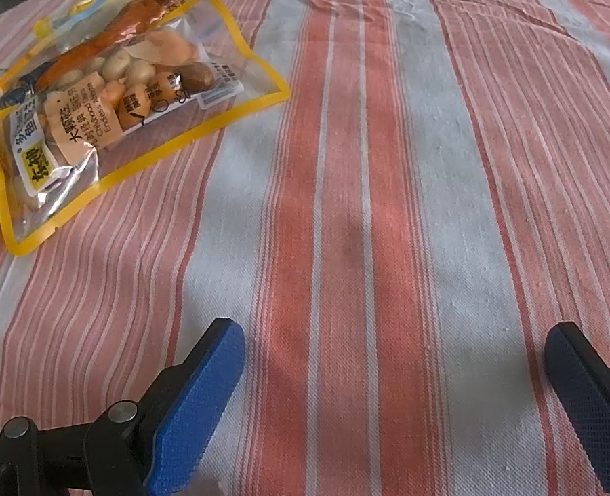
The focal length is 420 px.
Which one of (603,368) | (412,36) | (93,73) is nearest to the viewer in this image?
(603,368)

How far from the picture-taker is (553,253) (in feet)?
0.422

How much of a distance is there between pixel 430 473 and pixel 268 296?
7.5 cm

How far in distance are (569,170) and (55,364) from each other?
21.9 cm

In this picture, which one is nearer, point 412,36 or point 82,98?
point 82,98

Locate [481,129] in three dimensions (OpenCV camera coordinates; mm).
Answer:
(75, -51, 165)

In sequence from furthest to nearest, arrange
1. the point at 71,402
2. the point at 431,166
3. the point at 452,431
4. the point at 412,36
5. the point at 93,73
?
1. the point at 412,36
2. the point at 93,73
3. the point at 431,166
4. the point at 71,402
5. the point at 452,431

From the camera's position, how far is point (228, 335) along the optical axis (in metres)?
0.115

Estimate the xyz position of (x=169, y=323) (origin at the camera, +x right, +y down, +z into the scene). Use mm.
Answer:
(-48, 26, 139)

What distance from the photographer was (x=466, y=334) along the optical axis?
0.120m

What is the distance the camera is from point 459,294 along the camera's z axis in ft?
0.420

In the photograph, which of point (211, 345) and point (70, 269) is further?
point (70, 269)

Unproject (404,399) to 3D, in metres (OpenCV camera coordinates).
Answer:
(0.027, 0.044, 0.114)

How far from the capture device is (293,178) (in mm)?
165

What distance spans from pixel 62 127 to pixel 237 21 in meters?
0.142

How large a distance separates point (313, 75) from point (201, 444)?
176 millimetres

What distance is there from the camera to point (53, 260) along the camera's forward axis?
163 mm

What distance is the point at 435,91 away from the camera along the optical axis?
7.20 inches

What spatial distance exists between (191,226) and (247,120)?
0.199 feet

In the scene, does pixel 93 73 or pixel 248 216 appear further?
pixel 93 73

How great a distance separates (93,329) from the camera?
0.142m

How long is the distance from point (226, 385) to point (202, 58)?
16.5 centimetres

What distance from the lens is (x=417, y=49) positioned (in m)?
0.205
